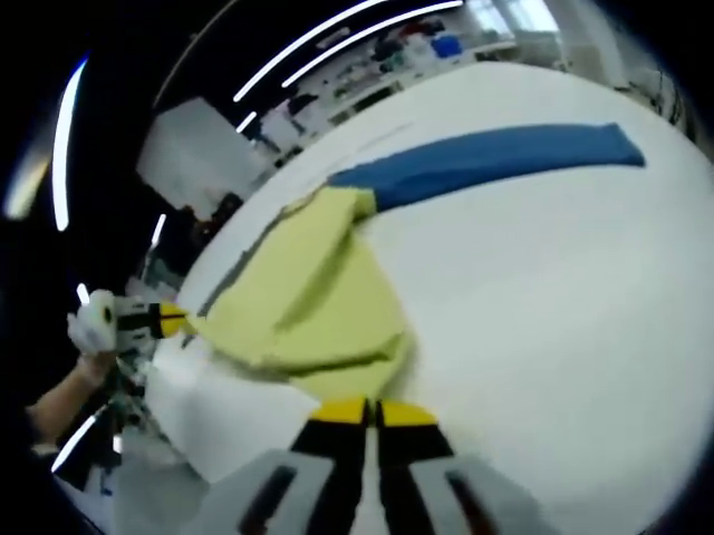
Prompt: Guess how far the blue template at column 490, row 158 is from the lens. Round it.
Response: 7 inches, roughly.

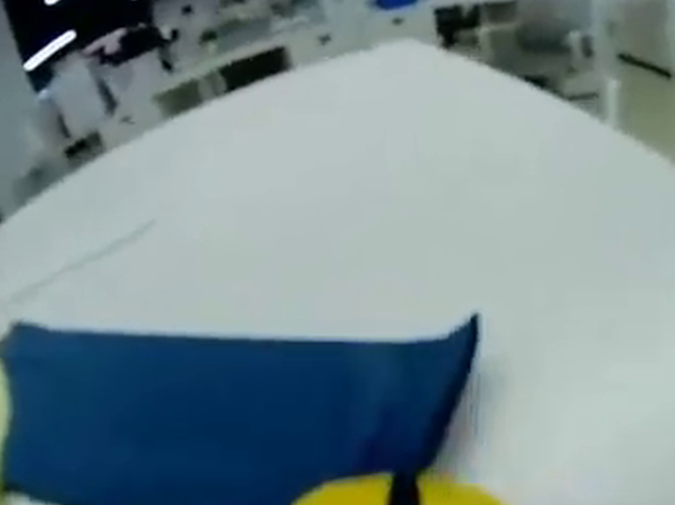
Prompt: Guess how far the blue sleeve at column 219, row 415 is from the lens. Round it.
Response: 7 inches, roughly.

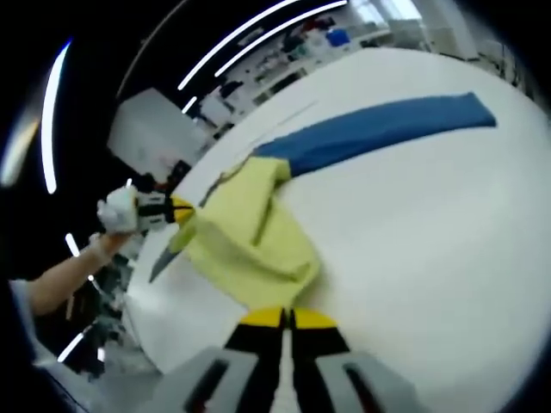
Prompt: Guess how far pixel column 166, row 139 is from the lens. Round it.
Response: 87 inches, roughly.

